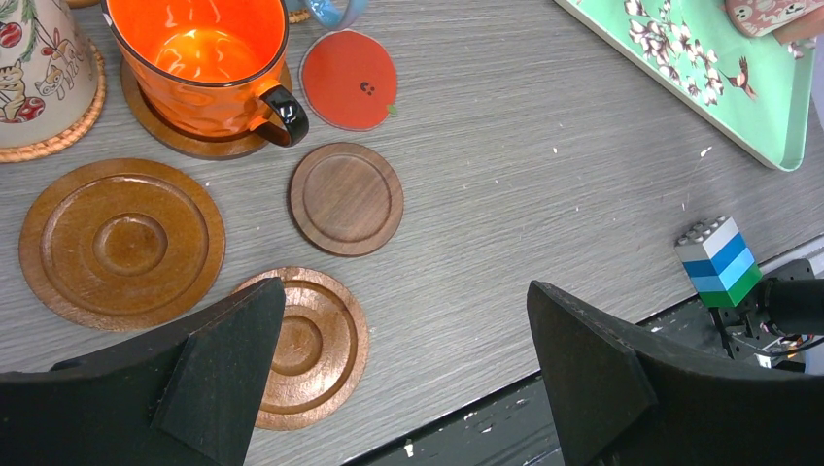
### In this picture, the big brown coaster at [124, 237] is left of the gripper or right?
Left

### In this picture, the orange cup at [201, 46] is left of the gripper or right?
Left

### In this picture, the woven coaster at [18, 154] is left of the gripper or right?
Left

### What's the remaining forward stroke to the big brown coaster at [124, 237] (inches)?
3.4 in

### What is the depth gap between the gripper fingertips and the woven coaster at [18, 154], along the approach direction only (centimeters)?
11.5 cm

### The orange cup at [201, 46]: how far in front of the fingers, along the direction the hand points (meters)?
0.197 m

